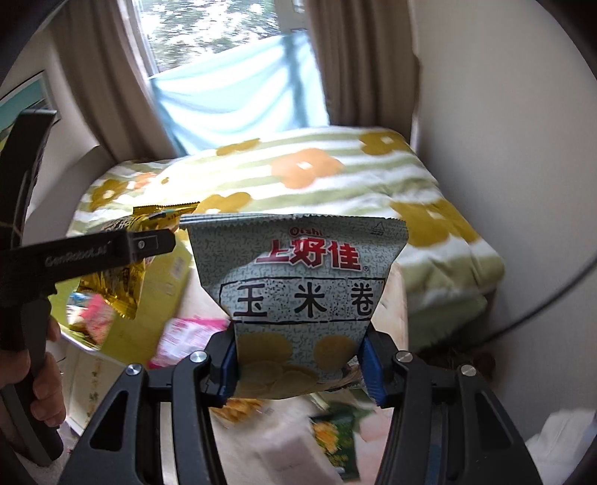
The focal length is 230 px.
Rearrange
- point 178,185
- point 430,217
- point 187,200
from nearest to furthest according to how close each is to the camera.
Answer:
point 430,217
point 187,200
point 178,185

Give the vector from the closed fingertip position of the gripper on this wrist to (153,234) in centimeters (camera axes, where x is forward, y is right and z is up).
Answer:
(0.1, -9.7, 4.9)

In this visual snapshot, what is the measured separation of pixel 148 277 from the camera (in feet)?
0.93

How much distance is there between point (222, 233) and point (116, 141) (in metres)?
1.89

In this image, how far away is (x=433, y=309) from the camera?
1.581ft

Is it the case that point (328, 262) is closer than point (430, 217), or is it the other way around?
point (328, 262)

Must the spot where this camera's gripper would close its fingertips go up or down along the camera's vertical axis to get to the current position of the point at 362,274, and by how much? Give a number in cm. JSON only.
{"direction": "up", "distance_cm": 2.7}

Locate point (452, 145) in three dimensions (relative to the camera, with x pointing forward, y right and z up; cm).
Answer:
(73.8, 65.4, 46.3)

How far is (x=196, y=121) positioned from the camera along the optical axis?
128.5 centimetres

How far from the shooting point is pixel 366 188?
764 millimetres

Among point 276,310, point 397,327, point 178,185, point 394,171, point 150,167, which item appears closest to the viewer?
point 276,310

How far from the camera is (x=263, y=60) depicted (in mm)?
1001

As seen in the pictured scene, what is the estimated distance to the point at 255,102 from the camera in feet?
4.03

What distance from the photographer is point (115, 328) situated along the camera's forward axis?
0.695 feet

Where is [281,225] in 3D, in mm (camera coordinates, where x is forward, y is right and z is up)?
(102, -8, 13)

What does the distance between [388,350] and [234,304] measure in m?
0.07

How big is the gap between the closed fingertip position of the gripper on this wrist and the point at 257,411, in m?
0.21

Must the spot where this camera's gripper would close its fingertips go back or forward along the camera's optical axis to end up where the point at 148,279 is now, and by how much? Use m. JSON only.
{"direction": "forward", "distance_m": 0.153}

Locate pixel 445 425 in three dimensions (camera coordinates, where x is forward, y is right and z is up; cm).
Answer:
(5.3, 5.3, -6.2)

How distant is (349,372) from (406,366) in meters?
0.04

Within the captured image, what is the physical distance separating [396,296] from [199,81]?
62.22 inches

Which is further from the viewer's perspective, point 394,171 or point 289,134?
point 289,134

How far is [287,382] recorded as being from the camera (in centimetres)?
8.9

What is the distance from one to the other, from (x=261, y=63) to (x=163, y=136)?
84.4 centimetres

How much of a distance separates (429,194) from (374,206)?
8.39 inches

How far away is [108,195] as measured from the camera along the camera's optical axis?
1.03 metres

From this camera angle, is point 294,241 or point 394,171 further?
point 394,171
